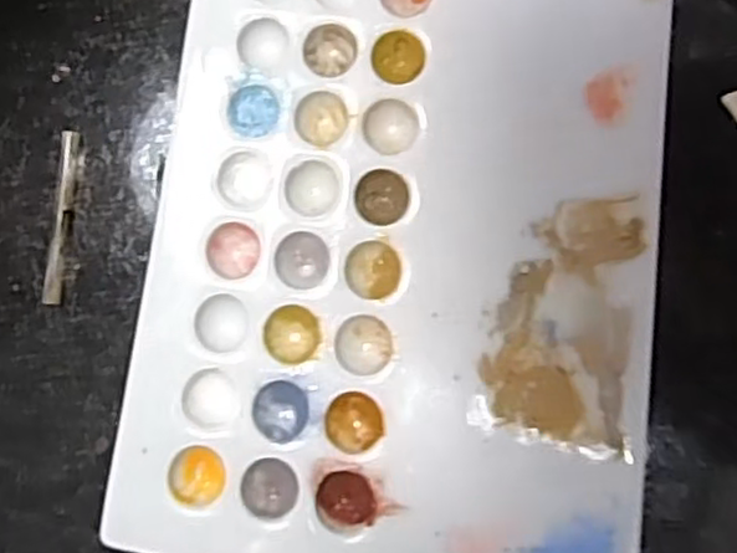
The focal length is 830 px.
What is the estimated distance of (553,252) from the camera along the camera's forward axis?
15.6 centimetres

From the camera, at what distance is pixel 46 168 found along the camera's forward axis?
168mm

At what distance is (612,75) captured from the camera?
0.514ft

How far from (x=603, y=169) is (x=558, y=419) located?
0.150ft

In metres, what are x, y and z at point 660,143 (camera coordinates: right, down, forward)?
(0.054, -0.026, 0.157)

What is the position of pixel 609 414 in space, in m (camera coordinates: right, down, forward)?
(0.042, 0.023, 0.156)

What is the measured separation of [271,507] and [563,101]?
0.093 meters

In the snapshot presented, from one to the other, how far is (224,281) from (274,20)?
0.052 metres

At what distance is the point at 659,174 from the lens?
15.6 cm

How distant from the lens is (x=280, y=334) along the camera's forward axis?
0.529ft

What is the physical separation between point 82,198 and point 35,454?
0.051 m

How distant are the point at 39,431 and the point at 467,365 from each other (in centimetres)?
8.5

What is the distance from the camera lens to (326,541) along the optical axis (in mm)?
157

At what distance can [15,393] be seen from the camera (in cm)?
16.7

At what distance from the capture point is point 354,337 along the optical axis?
161mm

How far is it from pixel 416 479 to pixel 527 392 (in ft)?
0.082

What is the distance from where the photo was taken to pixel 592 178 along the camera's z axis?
15.6 centimetres

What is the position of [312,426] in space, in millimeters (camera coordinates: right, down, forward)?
(-11, 26, 156)
